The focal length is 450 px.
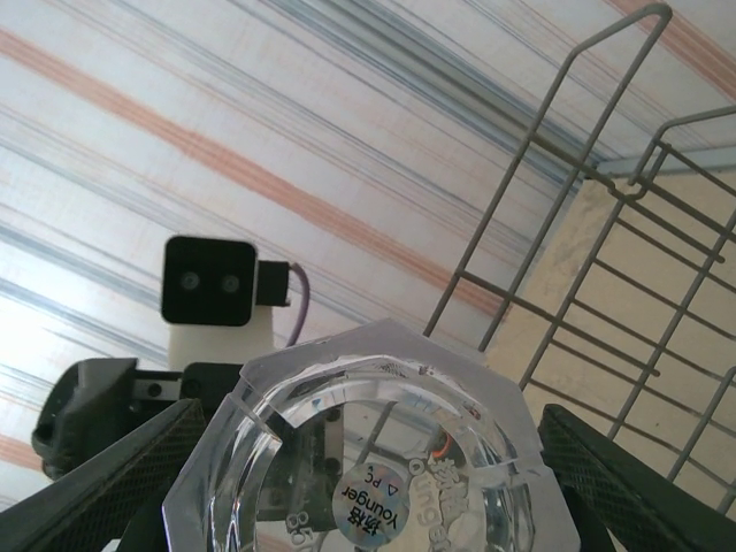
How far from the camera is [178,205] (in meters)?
0.65

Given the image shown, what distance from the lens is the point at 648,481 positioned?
0.238 ft

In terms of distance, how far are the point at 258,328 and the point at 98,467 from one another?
0.487 feet

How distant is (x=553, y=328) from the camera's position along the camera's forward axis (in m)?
0.29

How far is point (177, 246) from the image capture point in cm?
20.4

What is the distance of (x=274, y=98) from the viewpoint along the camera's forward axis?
64.1cm

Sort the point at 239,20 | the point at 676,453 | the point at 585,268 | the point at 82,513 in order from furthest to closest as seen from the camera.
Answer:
the point at 239,20 > the point at 676,453 > the point at 585,268 > the point at 82,513

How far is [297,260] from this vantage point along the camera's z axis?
0.68 m

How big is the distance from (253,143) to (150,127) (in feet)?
0.47

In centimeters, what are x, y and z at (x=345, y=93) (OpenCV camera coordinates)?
(-2.8, -25.7, 64.8)

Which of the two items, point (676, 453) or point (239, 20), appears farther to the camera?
point (239, 20)

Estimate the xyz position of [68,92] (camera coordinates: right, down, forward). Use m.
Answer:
(-0.405, -0.246, 0.612)

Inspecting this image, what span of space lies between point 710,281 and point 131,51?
729 mm

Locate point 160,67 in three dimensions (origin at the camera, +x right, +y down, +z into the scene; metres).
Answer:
(-0.283, -0.285, 0.622)

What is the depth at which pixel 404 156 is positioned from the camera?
0.67 m

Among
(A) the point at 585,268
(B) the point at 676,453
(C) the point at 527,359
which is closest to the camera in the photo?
(A) the point at 585,268

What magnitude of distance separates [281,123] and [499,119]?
0.32 metres

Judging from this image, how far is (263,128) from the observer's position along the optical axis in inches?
25.43

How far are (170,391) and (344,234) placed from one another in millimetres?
503

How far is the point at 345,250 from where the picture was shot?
68.4 cm

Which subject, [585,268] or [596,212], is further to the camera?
[596,212]

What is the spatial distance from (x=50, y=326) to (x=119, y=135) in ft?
0.97

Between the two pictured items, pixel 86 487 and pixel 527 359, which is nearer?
pixel 86 487
